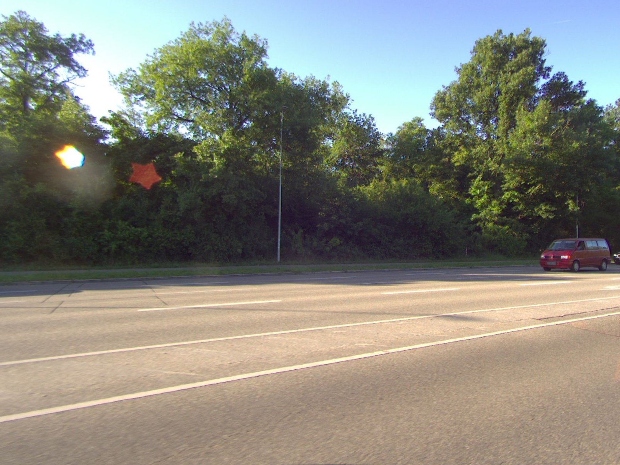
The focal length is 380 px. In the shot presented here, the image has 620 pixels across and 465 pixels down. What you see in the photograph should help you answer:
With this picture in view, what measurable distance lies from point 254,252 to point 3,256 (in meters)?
12.9

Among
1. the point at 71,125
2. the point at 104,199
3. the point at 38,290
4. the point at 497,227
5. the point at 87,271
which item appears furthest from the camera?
the point at 497,227

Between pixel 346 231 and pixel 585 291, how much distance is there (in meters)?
21.4

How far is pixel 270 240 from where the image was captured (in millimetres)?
26363

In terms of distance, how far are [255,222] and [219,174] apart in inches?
181

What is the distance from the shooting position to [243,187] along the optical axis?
77.3 ft

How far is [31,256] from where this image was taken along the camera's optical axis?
2065 cm

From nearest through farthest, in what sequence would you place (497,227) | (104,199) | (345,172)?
(104,199) → (497,227) → (345,172)

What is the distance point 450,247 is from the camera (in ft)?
111

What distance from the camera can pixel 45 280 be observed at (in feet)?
48.2

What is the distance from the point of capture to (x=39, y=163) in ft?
73.9

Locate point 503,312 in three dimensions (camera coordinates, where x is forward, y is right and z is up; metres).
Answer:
(7.33, 3.85, -1.53)

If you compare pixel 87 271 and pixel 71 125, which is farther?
pixel 71 125

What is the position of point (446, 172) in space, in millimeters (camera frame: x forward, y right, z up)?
(40428, 14790, 6216)

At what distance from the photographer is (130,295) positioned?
9562 mm

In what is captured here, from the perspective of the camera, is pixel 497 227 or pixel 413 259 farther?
pixel 497 227

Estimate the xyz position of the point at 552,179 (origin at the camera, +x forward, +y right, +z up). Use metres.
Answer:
(35.88, 23.82, 4.96)

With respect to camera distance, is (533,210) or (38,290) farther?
(533,210)

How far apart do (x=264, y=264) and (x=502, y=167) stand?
26.8m

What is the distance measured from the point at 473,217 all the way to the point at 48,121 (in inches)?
1399

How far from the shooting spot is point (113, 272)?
1730cm

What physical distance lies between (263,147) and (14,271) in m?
14.9

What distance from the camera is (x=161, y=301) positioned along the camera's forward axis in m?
8.43
